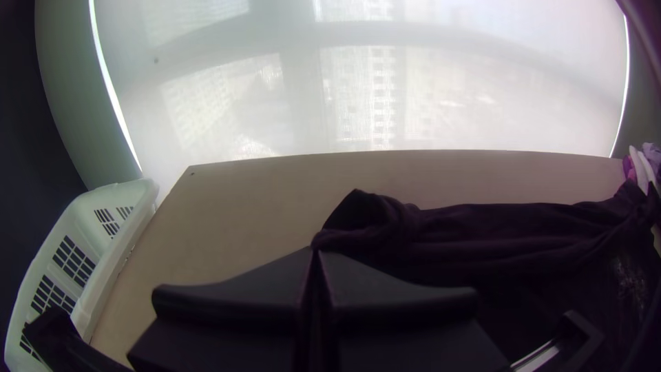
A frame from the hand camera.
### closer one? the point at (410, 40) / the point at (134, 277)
The point at (134, 277) sits closer.

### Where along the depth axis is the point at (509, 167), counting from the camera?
That's 256mm.

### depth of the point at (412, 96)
Maybe 472mm.

